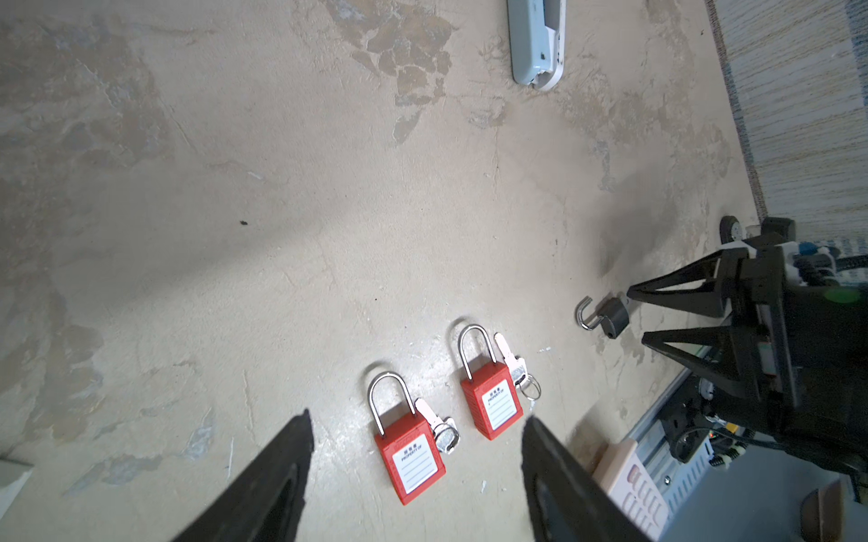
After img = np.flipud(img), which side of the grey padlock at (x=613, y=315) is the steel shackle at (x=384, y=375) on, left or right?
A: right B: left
B
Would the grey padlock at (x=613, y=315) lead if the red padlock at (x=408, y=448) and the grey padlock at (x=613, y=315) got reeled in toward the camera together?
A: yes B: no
B
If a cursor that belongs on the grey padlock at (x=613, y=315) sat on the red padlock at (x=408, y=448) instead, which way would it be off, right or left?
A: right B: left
B
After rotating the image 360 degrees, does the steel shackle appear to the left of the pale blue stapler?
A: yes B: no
A
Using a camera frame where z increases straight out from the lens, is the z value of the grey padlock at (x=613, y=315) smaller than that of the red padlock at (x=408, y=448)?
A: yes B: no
B
